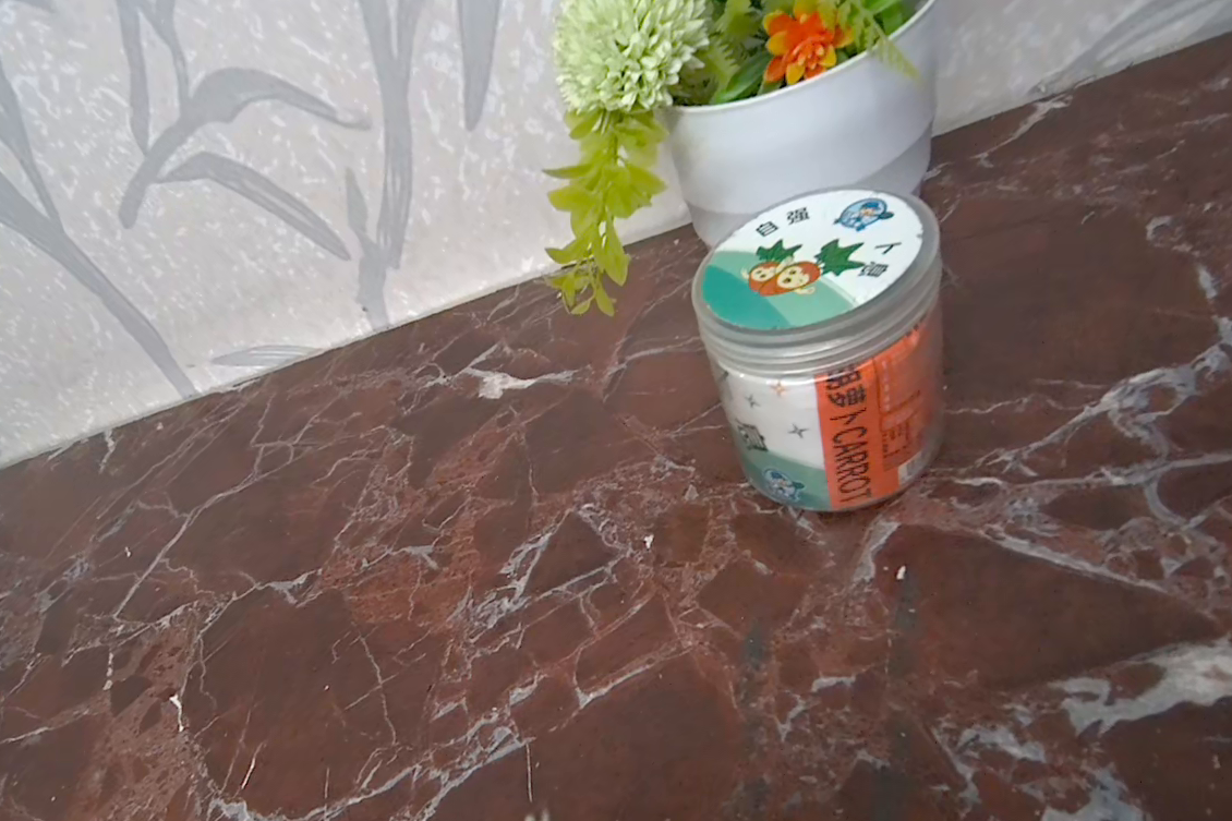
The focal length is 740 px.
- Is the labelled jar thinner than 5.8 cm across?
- no
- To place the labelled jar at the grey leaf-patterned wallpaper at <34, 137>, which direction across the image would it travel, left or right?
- left
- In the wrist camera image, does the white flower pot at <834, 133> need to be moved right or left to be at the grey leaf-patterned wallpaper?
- left
